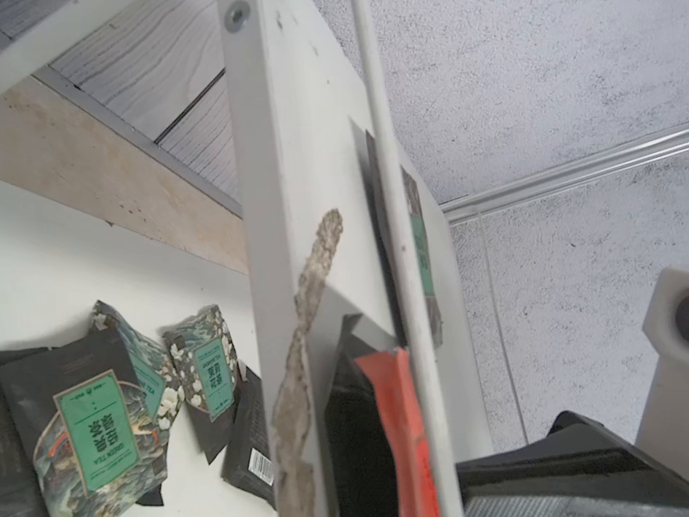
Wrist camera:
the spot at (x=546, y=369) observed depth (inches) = 32.4
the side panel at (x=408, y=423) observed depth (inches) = 3.7
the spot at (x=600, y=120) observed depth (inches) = 30.3
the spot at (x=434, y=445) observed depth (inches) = 3.9
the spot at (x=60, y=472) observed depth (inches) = 8.0
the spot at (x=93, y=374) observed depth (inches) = 9.1
